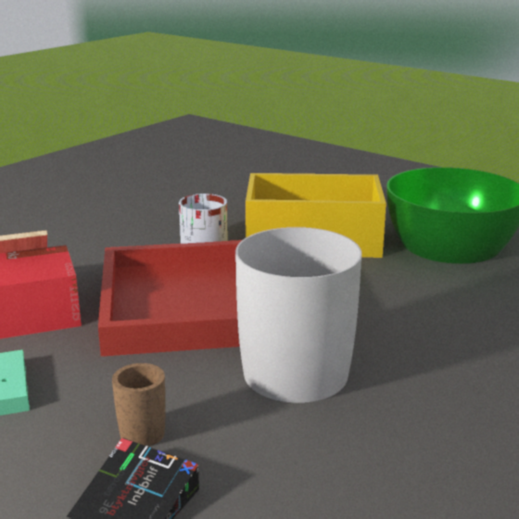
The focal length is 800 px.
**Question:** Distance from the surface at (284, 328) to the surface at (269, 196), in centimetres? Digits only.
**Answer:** 33.4

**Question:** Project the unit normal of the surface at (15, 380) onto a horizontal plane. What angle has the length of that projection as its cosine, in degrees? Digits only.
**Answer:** 90

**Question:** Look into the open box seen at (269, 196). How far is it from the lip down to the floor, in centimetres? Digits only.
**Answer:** 5.1

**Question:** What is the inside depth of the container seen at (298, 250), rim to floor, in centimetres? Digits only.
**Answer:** 9.5

